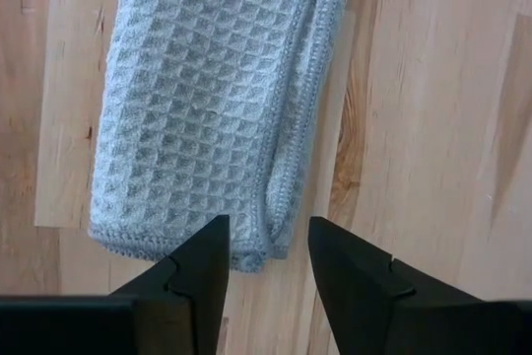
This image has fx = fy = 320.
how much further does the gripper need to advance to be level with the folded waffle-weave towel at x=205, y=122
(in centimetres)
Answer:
3.3
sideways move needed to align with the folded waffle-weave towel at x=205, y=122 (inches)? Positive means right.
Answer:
-1.0
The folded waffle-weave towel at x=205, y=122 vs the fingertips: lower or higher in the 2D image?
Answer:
higher
